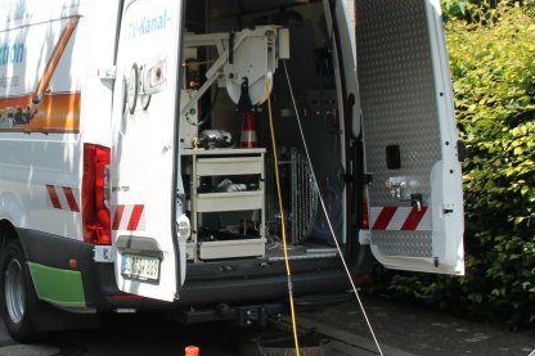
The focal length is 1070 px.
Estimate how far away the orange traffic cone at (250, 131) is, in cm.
758.2
